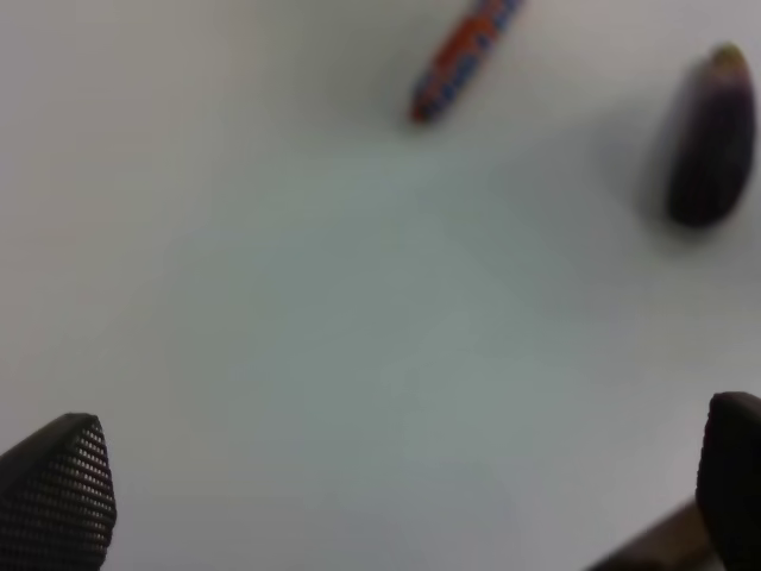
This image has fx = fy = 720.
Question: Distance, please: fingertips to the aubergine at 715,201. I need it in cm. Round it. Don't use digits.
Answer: thirty-seven centimetres

